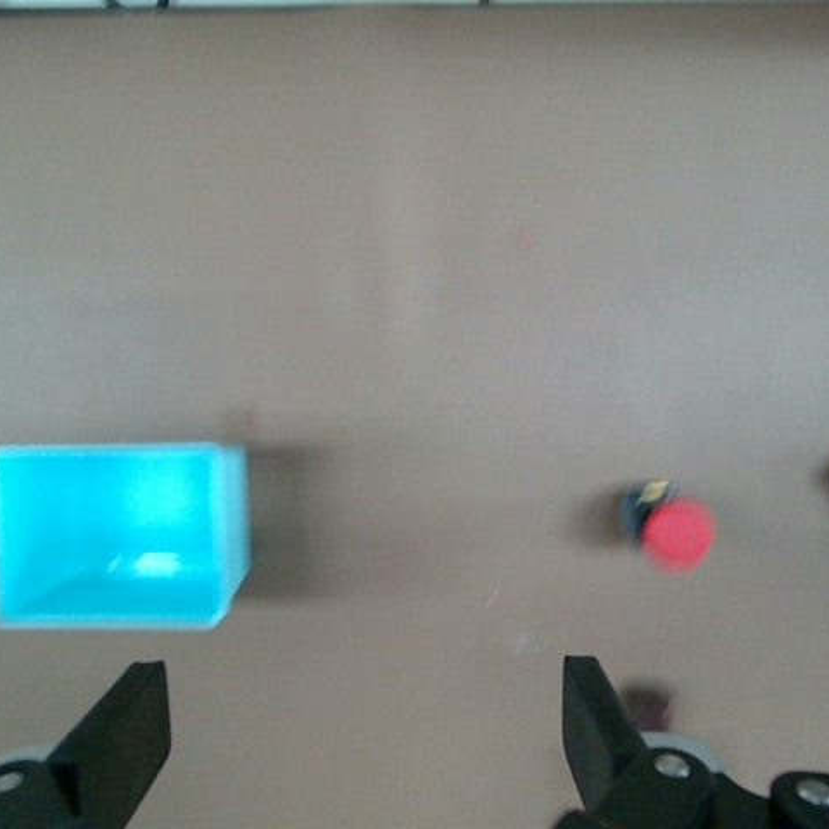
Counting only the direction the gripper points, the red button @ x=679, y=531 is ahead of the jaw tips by 22.3 cm.
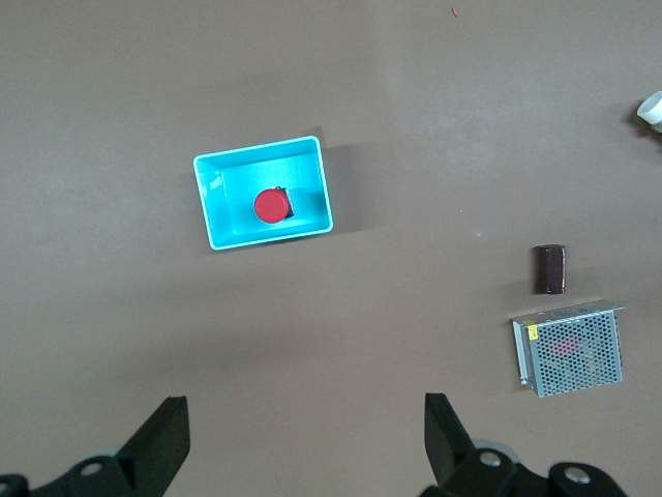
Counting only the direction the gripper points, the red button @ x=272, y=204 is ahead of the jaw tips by 29.1 cm.
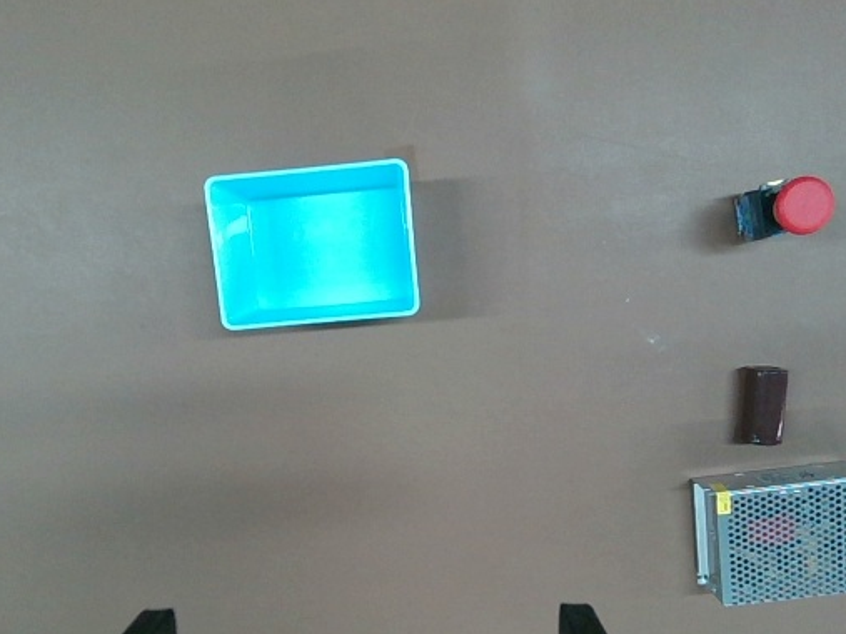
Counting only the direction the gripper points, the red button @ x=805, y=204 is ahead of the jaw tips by 28.8 cm.
